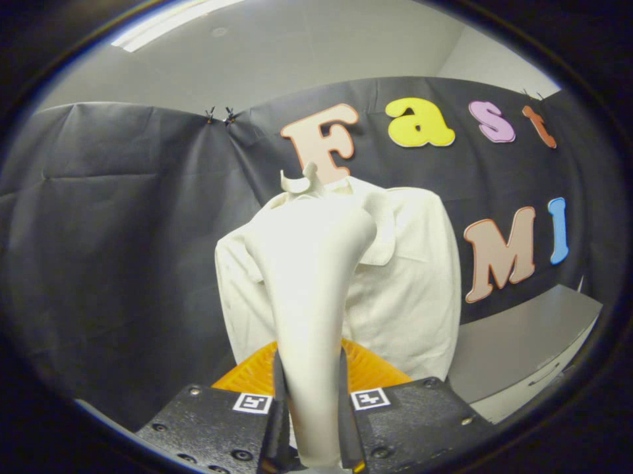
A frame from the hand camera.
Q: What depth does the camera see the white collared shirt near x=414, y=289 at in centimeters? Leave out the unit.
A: 25.4
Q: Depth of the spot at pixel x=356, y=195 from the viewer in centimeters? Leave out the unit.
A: 28.0
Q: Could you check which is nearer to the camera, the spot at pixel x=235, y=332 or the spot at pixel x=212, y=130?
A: spot at pixel x=235, y=332
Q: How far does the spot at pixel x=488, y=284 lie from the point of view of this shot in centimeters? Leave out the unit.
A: 51.7
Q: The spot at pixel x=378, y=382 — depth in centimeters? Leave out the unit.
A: 7.1
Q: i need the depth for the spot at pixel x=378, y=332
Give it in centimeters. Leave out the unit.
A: 25.7
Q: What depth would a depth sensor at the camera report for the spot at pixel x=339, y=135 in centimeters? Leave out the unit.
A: 64.3
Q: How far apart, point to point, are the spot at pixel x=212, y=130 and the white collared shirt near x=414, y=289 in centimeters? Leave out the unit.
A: 87.9
